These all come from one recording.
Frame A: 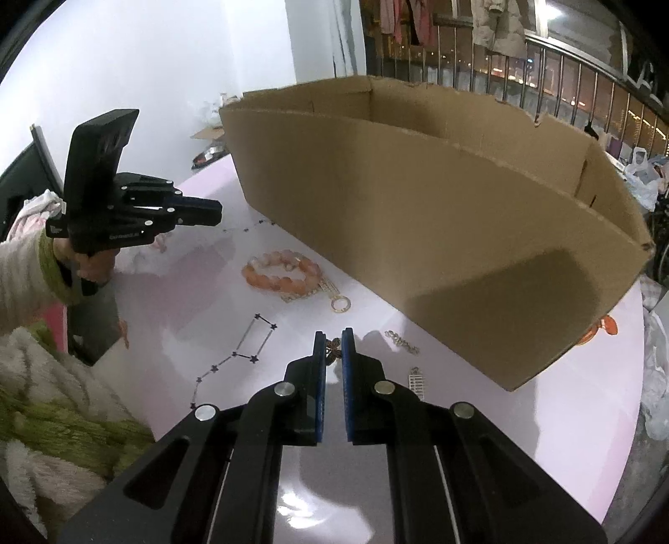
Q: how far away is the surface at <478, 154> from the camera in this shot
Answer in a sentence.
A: Seen from the camera, the surface at <478, 154> lies at a depth of 6.1 cm.
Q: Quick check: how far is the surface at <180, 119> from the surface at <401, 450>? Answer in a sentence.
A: The surface at <180, 119> and the surface at <401, 450> are 171.9 cm apart.
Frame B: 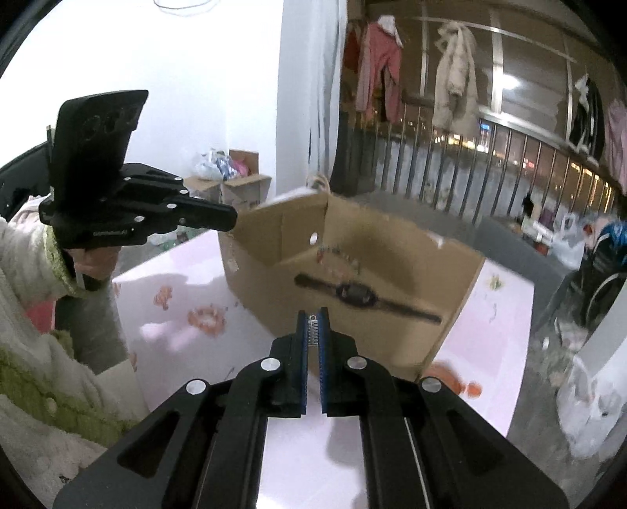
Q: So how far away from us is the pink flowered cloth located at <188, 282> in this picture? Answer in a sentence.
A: In camera coordinates, the pink flowered cloth located at <188, 282> has a depth of 37.4 cm.
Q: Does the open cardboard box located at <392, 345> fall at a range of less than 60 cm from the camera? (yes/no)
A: yes
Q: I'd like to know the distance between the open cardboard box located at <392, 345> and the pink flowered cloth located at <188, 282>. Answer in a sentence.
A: The distance from the open cardboard box located at <392, 345> to the pink flowered cloth located at <188, 282> is 33.5 cm.
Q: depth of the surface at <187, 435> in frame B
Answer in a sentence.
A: The camera depth at the surface at <187, 435> in frame B is 4.7 cm.
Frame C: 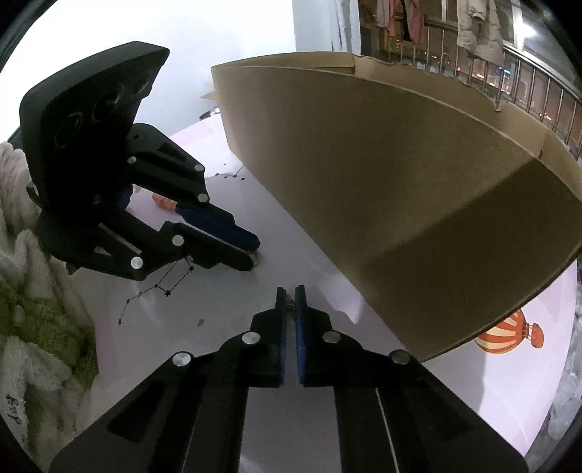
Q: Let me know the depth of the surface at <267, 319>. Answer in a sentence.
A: From the look of it, the surface at <267, 319> is 9.8 cm from the camera.
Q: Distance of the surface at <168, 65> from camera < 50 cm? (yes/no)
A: no
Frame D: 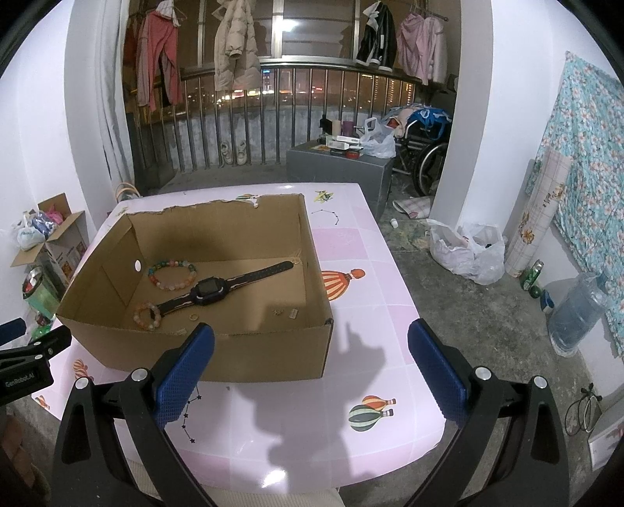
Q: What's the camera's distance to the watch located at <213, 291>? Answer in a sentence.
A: Looking through the camera, the watch located at <213, 291> is about 31.9 cm away.
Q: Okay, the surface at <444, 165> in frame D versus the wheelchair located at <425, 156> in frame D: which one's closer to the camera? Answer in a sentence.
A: Of the two, the surface at <444, 165> in frame D and the wheelchair located at <425, 156> in frame D, the one nearest the camera is the surface at <444, 165> in frame D.
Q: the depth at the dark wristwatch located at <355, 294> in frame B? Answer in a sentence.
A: The z-distance from the camera to the dark wristwatch located at <355, 294> in frame B is 34.8 cm.
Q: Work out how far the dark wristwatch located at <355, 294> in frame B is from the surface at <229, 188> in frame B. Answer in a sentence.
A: The dark wristwatch located at <355, 294> in frame B and the surface at <229, 188> in frame B are 124.8 cm apart.
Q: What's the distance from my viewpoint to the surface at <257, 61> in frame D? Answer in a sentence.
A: The surface at <257, 61> in frame D sits 132.6 cm from the camera.
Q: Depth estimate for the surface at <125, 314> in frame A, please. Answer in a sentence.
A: The z-distance from the camera to the surface at <125, 314> in frame A is 18.6 cm.
